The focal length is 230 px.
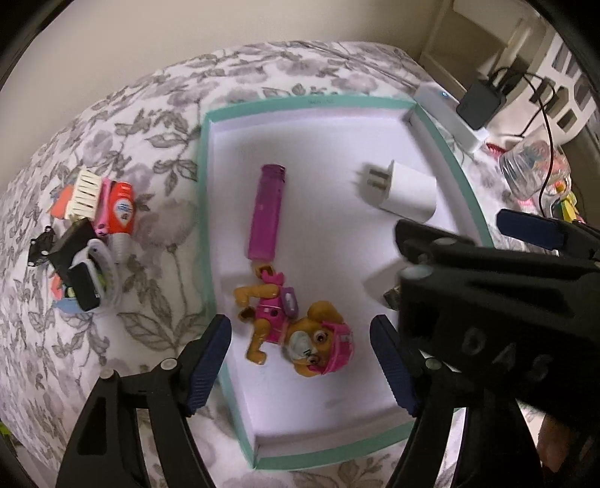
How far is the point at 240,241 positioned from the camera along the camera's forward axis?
171 mm

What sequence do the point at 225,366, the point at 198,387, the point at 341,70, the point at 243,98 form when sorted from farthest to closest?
the point at 341,70, the point at 243,98, the point at 225,366, the point at 198,387

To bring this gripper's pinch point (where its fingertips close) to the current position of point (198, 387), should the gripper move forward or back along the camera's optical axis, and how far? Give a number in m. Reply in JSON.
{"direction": "back", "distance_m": 0.066}

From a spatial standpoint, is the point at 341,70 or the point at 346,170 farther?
the point at 341,70

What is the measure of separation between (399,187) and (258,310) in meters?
0.134

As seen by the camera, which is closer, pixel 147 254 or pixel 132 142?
pixel 147 254

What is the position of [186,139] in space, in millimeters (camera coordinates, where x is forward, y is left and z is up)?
(201, 120, 127)

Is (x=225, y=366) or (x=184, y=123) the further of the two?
(x=184, y=123)

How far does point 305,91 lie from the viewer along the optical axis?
227 mm

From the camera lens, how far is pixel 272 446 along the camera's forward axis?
12.9 centimetres

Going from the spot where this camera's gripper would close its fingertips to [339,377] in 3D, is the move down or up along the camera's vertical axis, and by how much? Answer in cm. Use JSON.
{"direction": "down", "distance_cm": 5.0}

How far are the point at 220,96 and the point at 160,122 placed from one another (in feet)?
0.267

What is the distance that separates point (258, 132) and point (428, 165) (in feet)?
0.588

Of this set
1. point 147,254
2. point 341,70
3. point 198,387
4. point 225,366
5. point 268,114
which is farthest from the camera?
point 341,70

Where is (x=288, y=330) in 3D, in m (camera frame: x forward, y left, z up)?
(0.129, 0.006, -0.042)

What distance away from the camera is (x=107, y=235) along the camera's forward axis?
169 millimetres

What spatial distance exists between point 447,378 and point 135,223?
0.245 meters

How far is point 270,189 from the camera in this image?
17.3 cm

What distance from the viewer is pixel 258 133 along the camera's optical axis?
0.200 meters

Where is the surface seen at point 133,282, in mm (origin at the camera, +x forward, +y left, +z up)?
(160, 142, -21)

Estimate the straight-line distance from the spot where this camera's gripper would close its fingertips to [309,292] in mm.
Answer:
34

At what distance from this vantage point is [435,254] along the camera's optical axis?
0.063 m

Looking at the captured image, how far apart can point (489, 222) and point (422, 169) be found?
3.95 inches

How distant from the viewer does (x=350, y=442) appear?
122mm

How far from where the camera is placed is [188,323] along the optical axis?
0.507 ft

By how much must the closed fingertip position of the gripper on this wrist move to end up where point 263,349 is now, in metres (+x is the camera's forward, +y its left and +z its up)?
(0.020, 0.024, -0.029)

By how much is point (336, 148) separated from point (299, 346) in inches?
6.87
